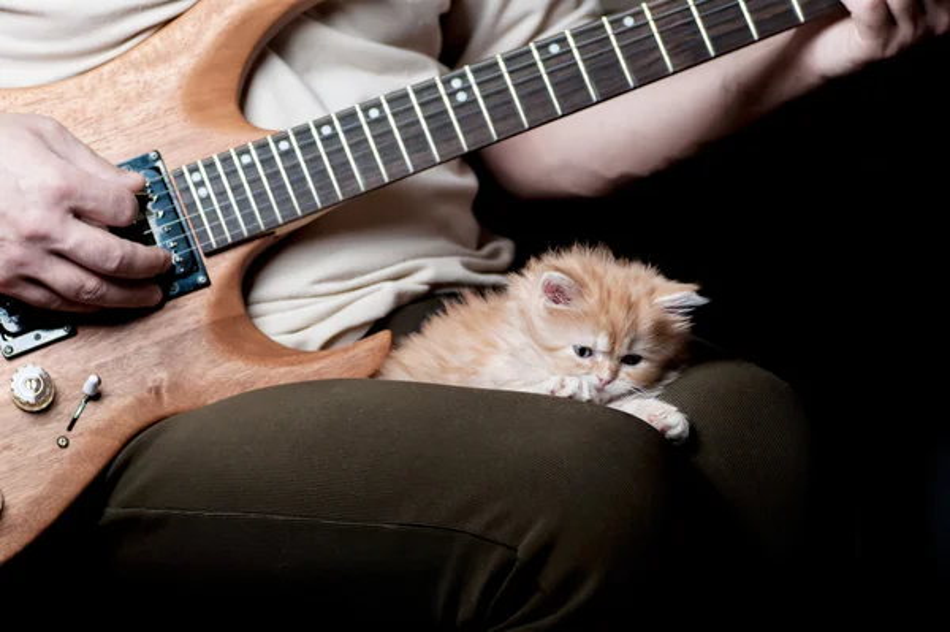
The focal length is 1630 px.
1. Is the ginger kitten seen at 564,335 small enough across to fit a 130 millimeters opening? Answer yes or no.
yes
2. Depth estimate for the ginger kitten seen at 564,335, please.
I'd say 989 millimeters.
